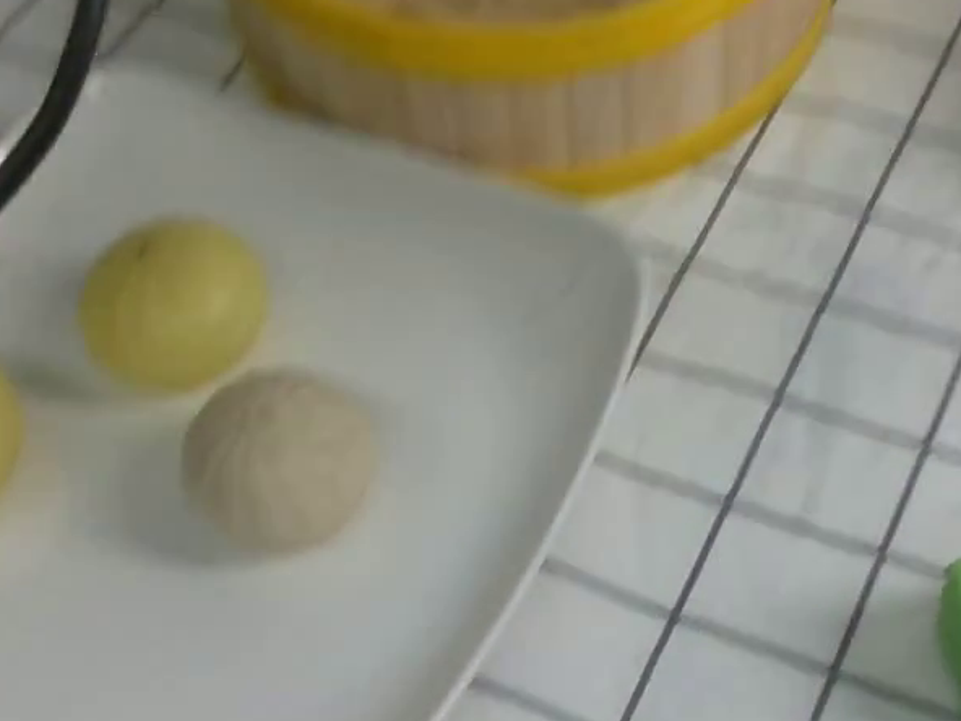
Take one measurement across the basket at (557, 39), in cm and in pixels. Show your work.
True size ≈ 19.2 cm
Edge pixels: (244, 47), (814, 47)
Apparent size = 814 - 244 = 570 px
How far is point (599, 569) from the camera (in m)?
0.421
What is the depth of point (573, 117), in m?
0.460
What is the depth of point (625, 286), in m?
0.443
